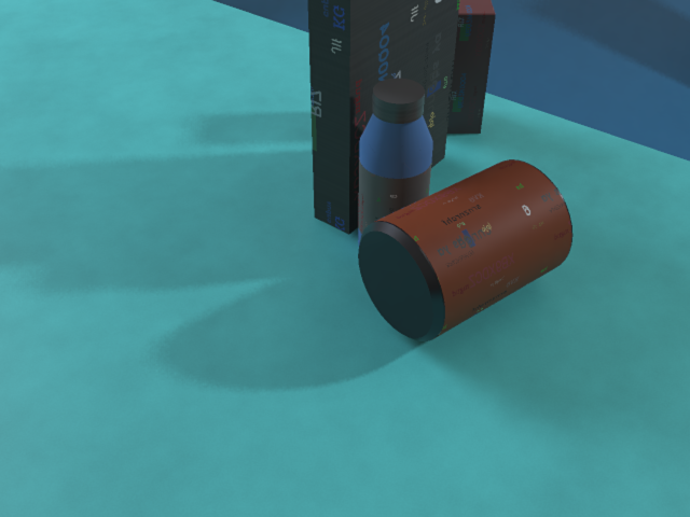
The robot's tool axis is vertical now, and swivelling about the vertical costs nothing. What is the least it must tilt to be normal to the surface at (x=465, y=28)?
About 90 degrees.
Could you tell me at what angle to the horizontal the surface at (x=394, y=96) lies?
About 0 degrees.
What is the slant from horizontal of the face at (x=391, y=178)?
About 89 degrees.
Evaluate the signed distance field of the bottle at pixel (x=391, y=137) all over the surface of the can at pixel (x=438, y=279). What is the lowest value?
About 0.4 centimetres.
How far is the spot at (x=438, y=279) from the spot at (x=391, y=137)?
About 9.5 centimetres.
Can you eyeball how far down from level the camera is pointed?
About 41 degrees.
